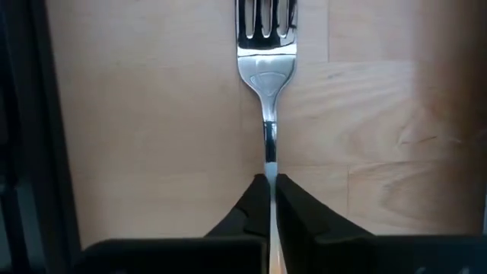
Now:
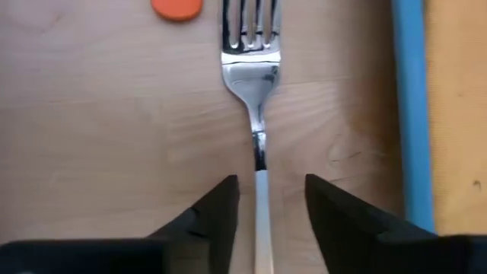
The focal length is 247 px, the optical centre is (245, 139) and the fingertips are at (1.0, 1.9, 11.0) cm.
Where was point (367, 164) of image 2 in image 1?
[442, 150]
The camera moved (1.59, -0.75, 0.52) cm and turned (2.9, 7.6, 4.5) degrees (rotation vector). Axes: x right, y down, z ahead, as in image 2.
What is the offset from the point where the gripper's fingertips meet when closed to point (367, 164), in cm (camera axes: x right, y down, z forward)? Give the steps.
Same point in image 1: (442, 150)
Lens distortion: small
Without the rotation = (442, 150) rotated by (-2.9, -7.6, -4.5) degrees = (394, 148)
Shift in x = 394 - 367 = 27 px
Pixels from centre = 394 - 245 = 149 px
Depth = (focal length * move right - pixels from centre * move ahead) / shift = (247 * 1.59 - 149 * 0.52) / 27 = (392.73 - 77.48) / 27 = 315.25 / 27 = 11.7 cm
Right of the camera = (x - centre x) * depth / focal length = (367 - 245) * 11.7 / 247 = 5.8 cm
Down from the camera = (y - centre y) * depth / focal length = (164 - 139) * 11.7 / 247 = 1.2 cm
Offset = (right, down, depth) - fingertips = (5.8, 1.2, 11.7) - (1.0, 1.9, 11.0) = (4.8, -0.7, 0.7) cm
Is that point where the fingertips would close? maybe
